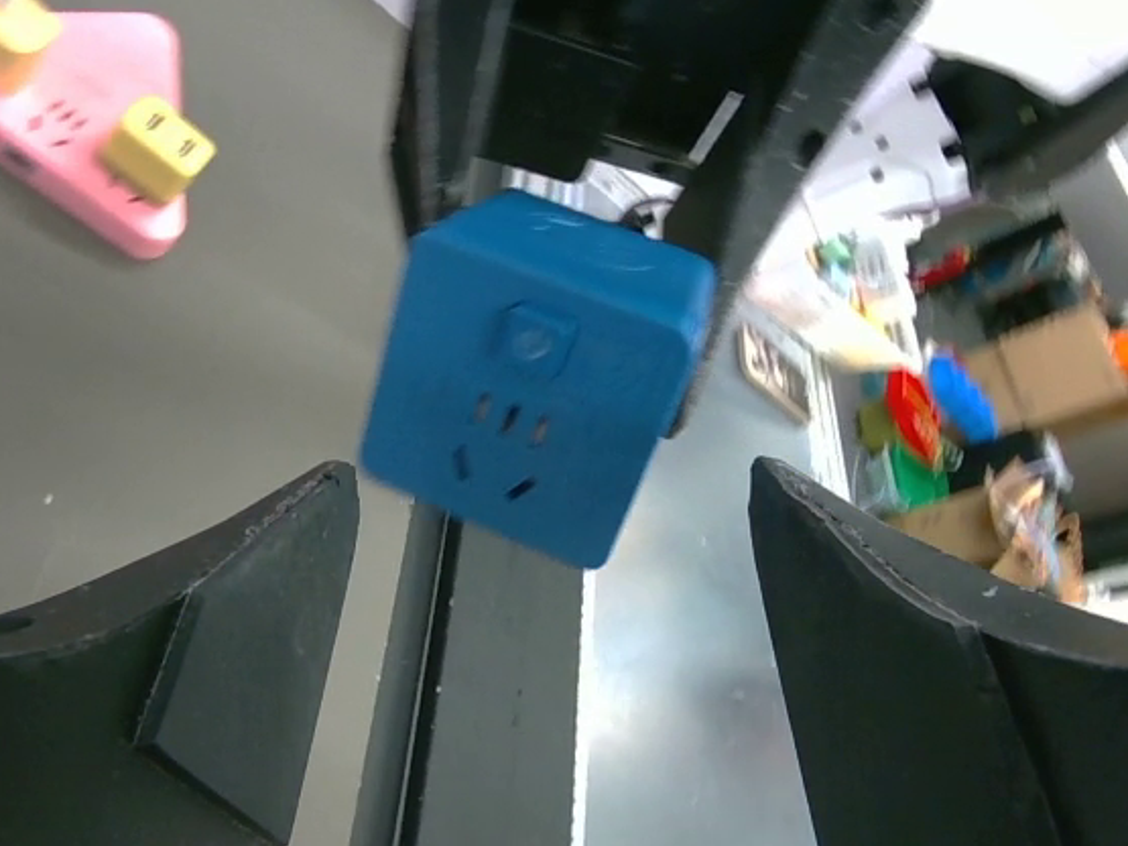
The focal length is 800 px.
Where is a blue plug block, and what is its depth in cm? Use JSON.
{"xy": [545, 344], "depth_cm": 15.0}
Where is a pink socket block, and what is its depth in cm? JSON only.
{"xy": [43, 131], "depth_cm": 39.2}
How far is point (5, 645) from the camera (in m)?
0.06
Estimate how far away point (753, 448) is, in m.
0.88
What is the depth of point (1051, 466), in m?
3.39
